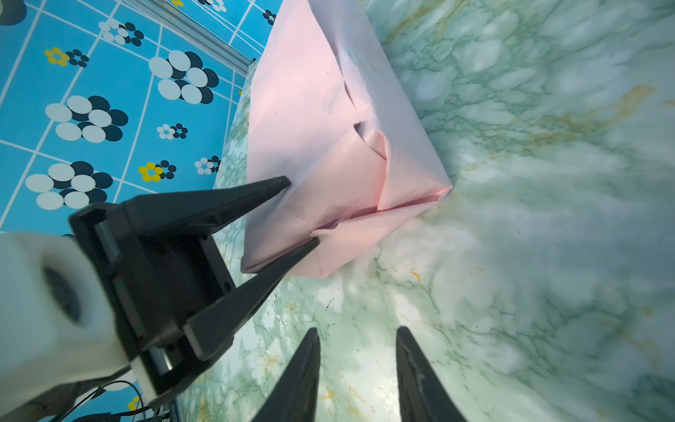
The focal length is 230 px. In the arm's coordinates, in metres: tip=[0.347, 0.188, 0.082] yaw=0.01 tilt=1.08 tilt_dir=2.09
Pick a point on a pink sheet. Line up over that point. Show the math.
Pink sheet: pixel (329, 150)
Going straight down, the gripper lands at: (433, 330)
Gap right in the picture ≈ -0.006 m
Gap up in the picture ≈ 0.083 m
Picture right, in the arm's axes = (cos(yaw), sin(yaw)) = (cos(0.01), sin(0.01)) = (1.000, 0.010)
Picture up, in the arm's axes = (-sin(yaw), cos(yaw)) = (-0.010, 1.000)
Move = gap right · picture right + gap up · picture up = -0.006 · (1.000, 0.010) + 0.083 · (-0.010, 1.000) = (-0.007, 0.083) m
Target = tip + move = (0.347, 0.188) + (-0.007, 0.083) = (0.340, 0.271) m
Distance to move = √((-0.007)² + 0.083²) = 0.083 m
Already lined up (within 0.02 m)? 0.083 ≥ 0.02, so no
